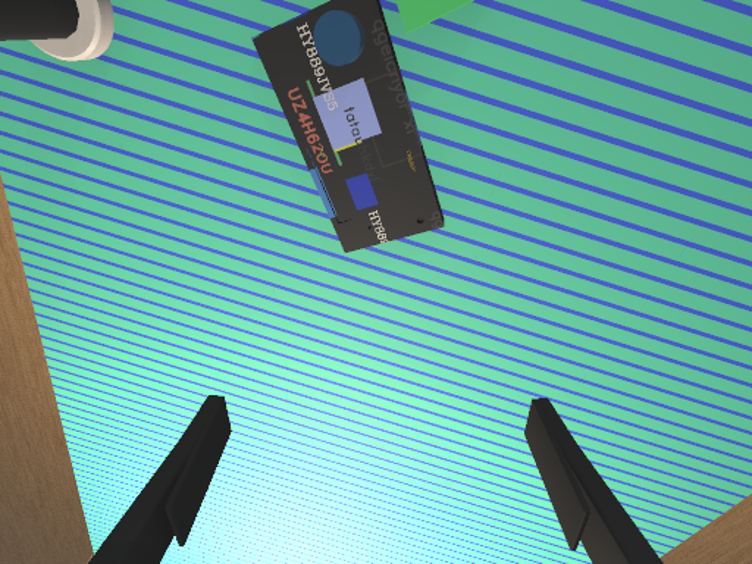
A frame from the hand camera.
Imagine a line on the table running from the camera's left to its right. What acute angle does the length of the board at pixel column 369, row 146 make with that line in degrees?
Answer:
70
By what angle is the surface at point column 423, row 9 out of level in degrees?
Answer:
0
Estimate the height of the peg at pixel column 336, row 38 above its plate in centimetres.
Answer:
2.2
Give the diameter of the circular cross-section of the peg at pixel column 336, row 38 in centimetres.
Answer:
3.7
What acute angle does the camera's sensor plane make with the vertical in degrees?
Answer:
57
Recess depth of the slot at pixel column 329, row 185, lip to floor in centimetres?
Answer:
0.4
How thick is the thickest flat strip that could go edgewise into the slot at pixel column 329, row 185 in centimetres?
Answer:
1.5
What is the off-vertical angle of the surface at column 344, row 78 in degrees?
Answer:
90
